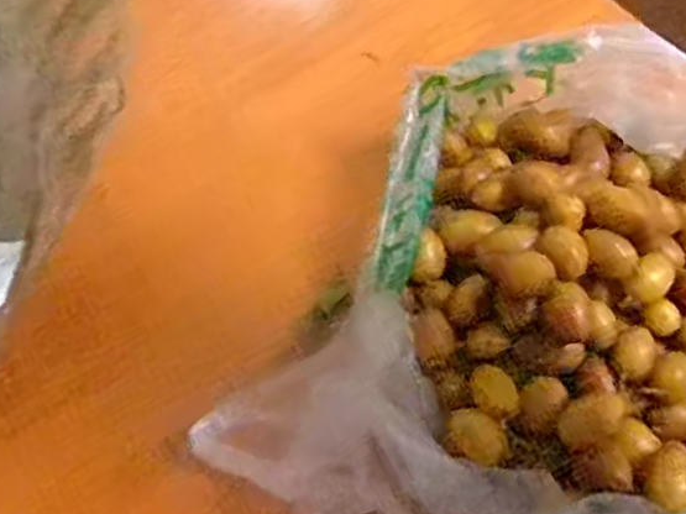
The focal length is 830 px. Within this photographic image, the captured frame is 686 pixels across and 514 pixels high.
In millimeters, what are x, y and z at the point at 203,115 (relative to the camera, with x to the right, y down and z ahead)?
(-85, -87, 516)

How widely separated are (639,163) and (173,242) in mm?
268

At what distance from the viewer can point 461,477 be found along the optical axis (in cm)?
37.1

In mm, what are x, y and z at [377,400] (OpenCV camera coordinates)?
(16, 63, 374)

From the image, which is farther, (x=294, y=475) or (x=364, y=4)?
(x=364, y=4)

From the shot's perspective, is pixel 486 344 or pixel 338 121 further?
pixel 338 121

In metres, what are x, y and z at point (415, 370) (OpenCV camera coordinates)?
(0.034, 0.052, 0.386)

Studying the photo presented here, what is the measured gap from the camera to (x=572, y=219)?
0.410 meters

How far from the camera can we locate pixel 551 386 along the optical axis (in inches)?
16.03

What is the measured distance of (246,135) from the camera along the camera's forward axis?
51.5 centimetres

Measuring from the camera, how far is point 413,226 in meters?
0.412

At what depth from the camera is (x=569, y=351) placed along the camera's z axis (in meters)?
0.398

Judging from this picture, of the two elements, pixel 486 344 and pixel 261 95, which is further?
pixel 261 95

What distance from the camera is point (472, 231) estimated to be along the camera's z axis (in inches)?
17.20

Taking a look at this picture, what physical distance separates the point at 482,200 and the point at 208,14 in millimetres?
227

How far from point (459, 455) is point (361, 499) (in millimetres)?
49

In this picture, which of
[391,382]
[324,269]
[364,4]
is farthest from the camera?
[364,4]

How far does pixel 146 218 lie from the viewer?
1.602ft

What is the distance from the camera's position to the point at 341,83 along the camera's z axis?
0.526 meters

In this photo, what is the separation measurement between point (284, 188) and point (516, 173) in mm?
147

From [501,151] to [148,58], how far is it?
22.7cm

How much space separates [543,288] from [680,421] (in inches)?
3.80

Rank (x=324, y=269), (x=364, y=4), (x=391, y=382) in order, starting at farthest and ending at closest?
(x=364, y=4) > (x=324, y=269) > (x=391, y=382)
